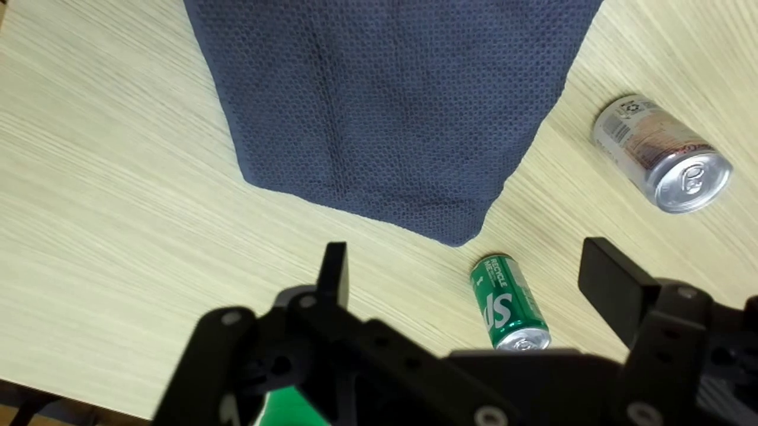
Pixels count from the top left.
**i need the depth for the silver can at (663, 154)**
31.5 cm

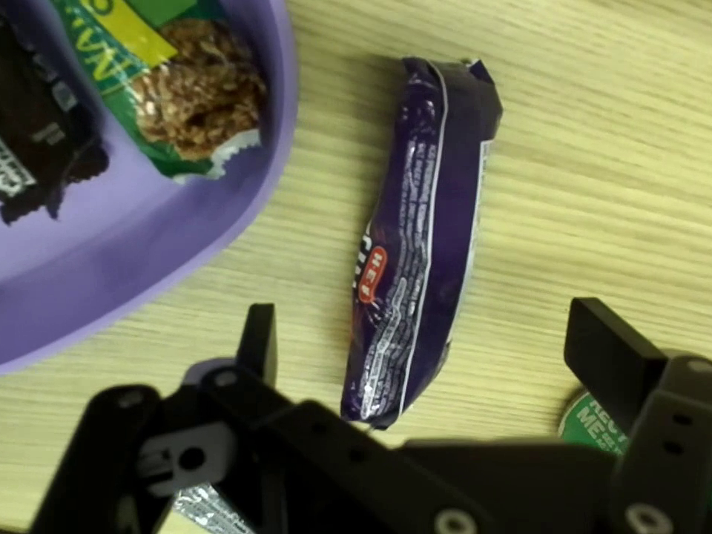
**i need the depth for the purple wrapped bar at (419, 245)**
16.4 cm

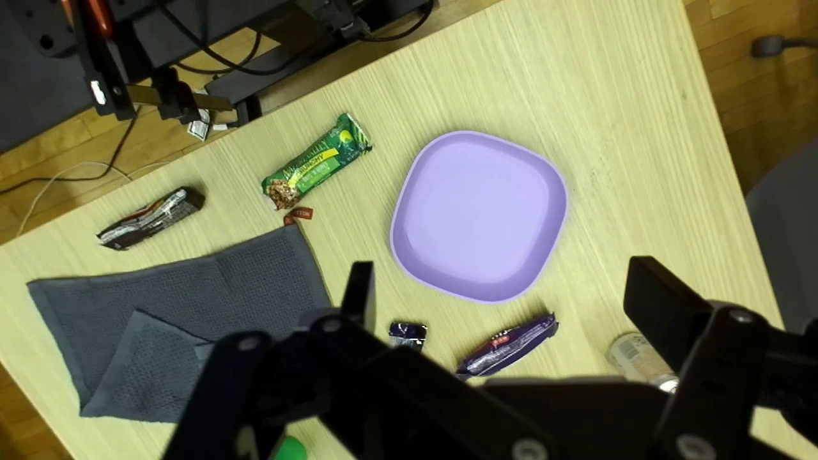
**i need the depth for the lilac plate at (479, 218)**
54.7 cm

